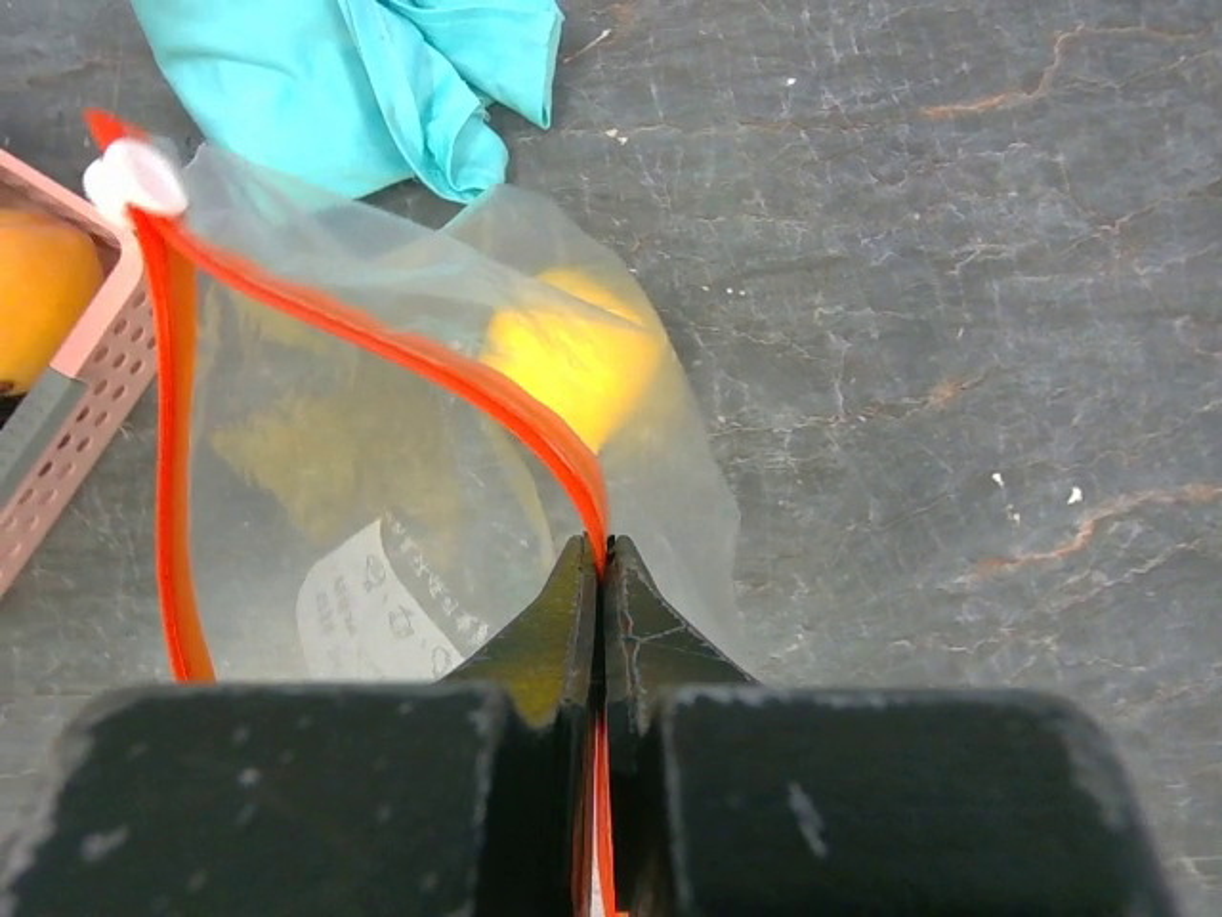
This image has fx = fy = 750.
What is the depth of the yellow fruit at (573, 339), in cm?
40.5
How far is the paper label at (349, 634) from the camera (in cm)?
36.6
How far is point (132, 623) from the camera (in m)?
0.369
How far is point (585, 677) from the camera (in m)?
0.083
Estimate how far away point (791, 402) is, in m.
0.412
